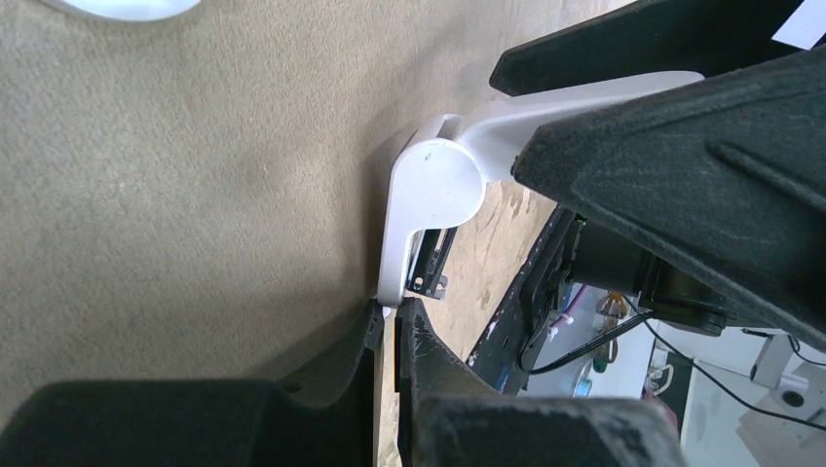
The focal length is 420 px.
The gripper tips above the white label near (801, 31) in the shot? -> no
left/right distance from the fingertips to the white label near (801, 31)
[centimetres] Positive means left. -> -12.4
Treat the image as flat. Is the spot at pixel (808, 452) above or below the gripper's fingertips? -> below
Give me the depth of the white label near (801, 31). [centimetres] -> 12.6
